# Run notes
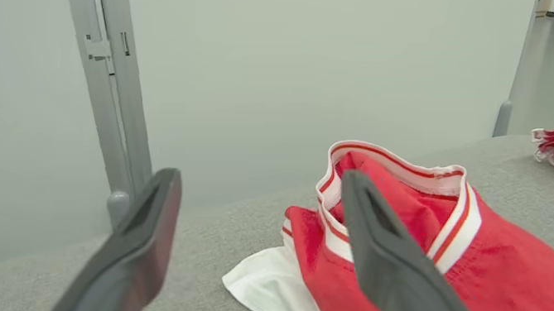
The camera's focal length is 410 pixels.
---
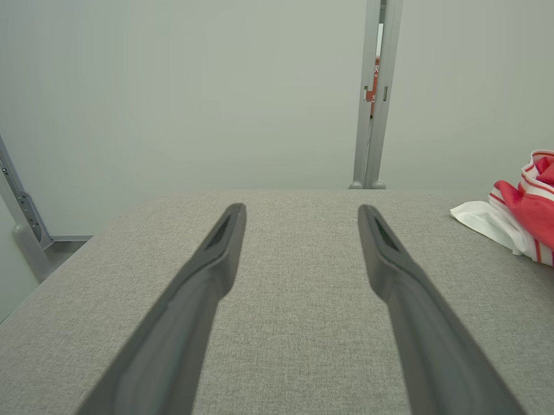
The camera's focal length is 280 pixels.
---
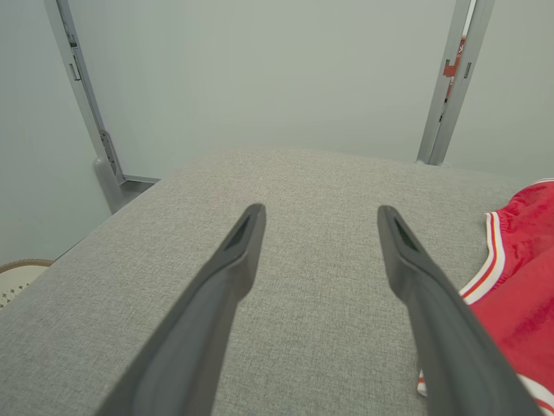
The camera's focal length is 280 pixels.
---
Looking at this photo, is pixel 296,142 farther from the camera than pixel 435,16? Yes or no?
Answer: yes
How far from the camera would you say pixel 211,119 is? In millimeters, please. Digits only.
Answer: 837
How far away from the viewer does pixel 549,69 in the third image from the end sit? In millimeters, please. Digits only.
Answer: 2432
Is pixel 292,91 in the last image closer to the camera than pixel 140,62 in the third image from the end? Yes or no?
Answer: no
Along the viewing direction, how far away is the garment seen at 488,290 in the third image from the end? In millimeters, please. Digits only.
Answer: 210
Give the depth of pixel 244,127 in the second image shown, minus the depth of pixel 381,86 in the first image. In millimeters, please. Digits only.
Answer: -136
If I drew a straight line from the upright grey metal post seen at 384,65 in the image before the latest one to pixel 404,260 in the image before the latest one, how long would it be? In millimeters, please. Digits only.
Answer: 710
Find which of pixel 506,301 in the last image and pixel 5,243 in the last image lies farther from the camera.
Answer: pixel 5,243 in the last image
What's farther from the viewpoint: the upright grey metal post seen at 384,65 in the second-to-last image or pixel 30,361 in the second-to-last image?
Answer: upright grey metal post seen at 384,65 in the second-to-last image
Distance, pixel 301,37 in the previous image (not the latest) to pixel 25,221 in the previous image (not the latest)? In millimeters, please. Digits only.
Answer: 780
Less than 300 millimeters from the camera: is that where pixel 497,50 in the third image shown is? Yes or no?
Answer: no
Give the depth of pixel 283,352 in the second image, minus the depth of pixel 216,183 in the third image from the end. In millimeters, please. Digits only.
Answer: -540
